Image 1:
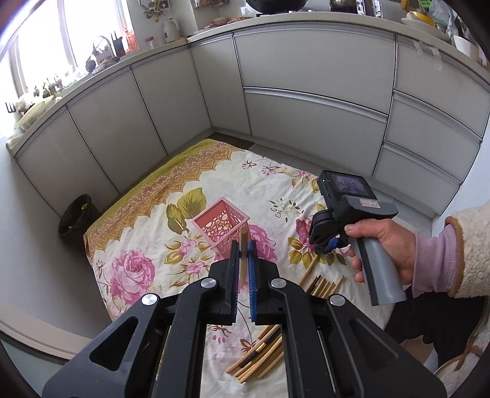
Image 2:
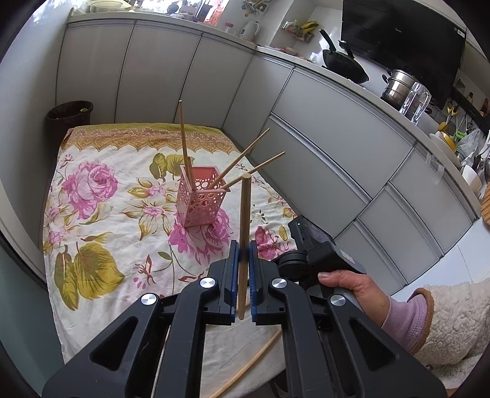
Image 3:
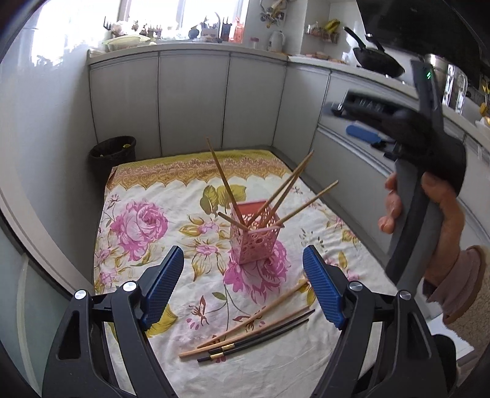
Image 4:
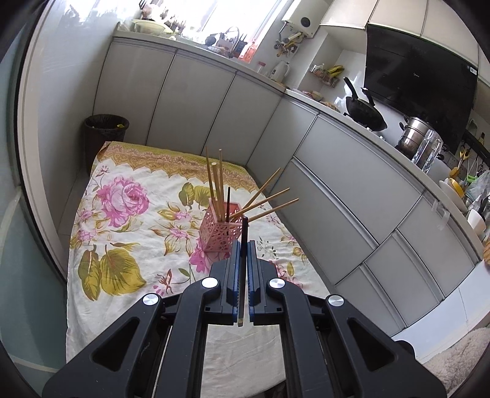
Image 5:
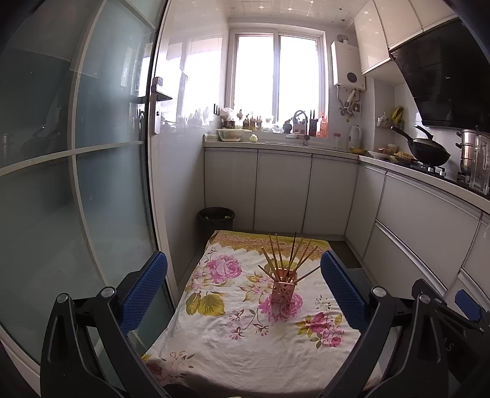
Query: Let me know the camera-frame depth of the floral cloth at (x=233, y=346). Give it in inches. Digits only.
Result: 15.6
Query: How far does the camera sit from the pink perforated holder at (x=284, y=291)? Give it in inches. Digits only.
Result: 21.5
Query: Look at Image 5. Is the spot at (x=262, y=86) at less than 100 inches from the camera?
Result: yes
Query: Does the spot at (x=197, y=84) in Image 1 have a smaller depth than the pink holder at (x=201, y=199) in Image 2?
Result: no
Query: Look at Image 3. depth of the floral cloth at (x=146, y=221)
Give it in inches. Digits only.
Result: 15.7
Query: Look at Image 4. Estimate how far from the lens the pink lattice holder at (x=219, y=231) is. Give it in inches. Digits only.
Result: 15.2
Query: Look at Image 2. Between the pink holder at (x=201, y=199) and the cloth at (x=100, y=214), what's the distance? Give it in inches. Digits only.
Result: 8.2
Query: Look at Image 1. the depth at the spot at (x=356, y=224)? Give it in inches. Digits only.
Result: 7.4
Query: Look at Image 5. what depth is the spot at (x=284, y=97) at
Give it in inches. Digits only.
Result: 70.7
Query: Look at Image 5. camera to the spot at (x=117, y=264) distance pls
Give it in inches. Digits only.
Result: 14.1
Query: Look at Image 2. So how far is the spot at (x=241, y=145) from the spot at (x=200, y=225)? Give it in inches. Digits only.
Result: 38.8
